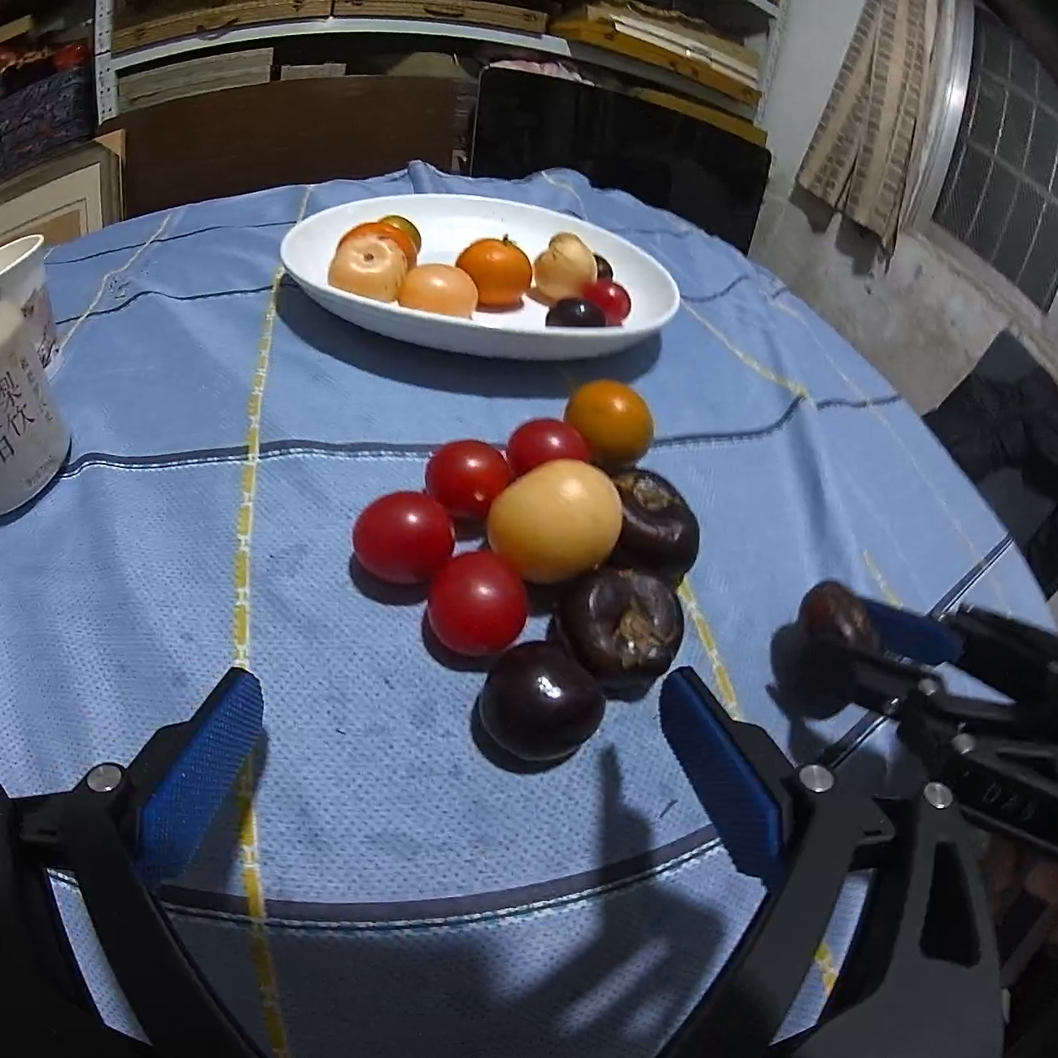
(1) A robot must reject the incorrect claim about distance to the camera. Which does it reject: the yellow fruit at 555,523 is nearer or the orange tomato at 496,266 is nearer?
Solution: the orange tomato is nearer
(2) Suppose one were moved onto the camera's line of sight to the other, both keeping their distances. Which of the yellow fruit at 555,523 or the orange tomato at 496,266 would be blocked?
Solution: the orange tomato
